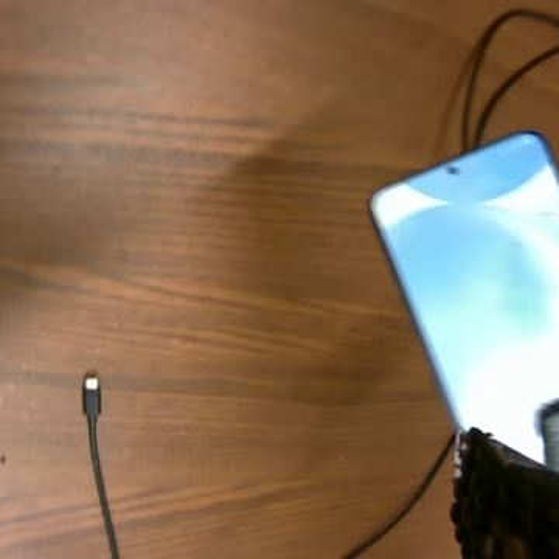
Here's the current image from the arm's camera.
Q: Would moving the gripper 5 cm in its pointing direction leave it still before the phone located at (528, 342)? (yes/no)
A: yes
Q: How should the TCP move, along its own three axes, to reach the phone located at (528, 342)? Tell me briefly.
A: You'd move 13 cm right, 4 cm down and 10 cm forward.
